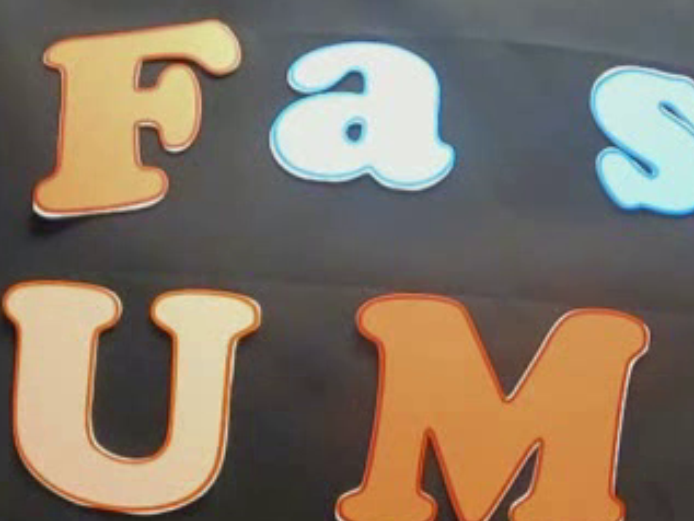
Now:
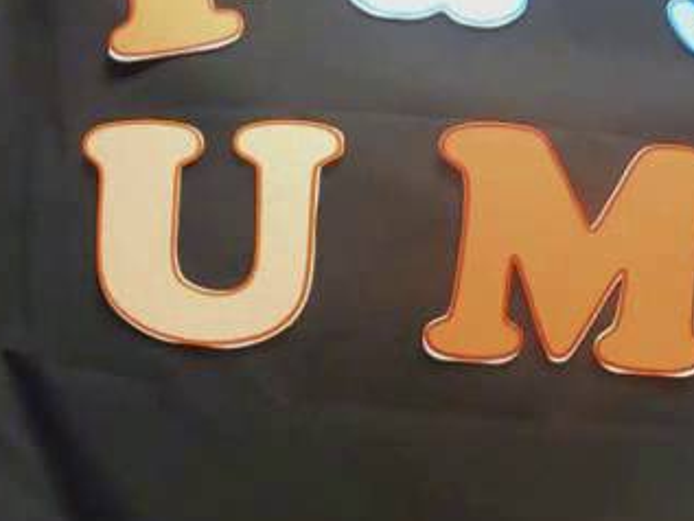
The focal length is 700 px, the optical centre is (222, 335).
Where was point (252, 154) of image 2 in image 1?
[169, 324]
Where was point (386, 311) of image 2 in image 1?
[300, 482]
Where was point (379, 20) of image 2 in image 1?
[304, 183]
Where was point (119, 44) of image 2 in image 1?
[44, 199]
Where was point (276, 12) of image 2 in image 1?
[202, 171]
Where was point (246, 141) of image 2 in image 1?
[163, 309]
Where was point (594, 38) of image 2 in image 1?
[520, 197]
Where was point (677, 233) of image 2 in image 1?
[596, 398]
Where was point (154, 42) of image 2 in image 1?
[78, 199]
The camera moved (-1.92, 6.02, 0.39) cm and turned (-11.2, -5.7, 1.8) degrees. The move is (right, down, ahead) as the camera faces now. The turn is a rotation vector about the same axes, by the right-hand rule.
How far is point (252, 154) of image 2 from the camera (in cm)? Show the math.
Match in image 1: (169, 324)
Lens distortion: too large to triangulate
Depth ~ 81.8 cm
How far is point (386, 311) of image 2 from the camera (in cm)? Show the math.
Match in image 1: (300, 482)
Lens distortion: too large to triangulate
Depth ~ 81.1 cm
